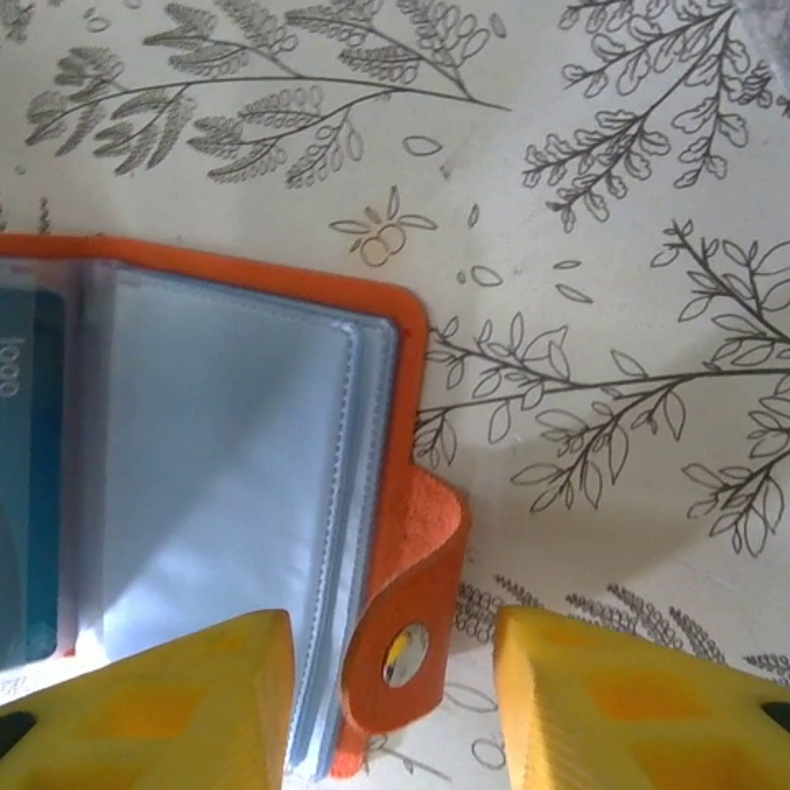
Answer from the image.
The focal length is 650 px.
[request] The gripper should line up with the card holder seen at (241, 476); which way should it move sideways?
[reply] Left
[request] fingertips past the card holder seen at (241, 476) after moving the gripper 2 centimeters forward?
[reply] No
